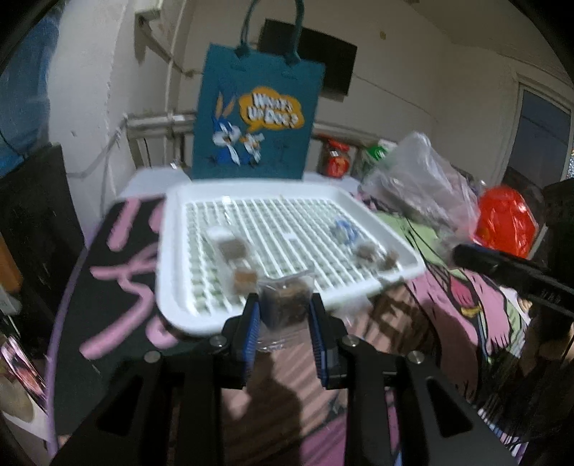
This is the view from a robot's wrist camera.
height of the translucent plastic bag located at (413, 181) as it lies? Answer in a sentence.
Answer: It stands 7.0in high.
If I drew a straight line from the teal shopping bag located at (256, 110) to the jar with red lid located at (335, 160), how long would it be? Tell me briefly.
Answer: Close to 10.3in.
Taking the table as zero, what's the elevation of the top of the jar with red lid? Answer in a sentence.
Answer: Its top is 3.7in up.
